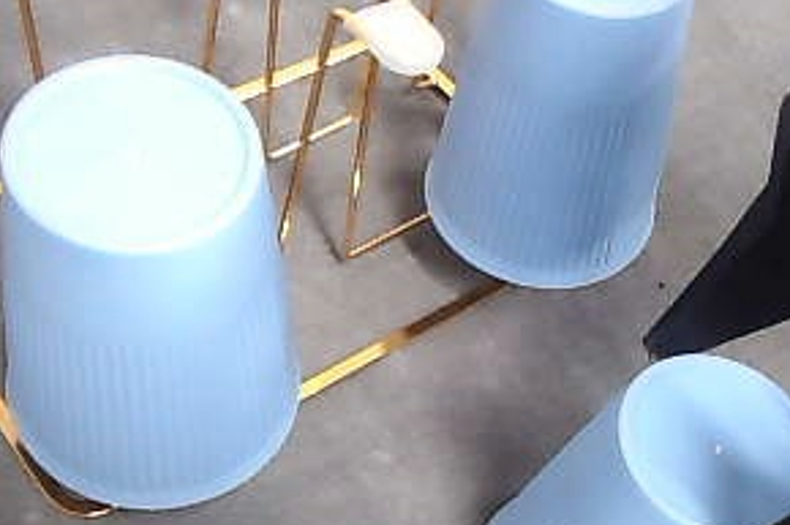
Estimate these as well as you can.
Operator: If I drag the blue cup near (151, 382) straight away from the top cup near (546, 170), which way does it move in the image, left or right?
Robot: Left
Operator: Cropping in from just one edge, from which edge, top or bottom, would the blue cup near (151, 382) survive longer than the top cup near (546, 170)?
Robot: Top
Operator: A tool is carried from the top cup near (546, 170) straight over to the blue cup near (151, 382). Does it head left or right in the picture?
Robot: Left
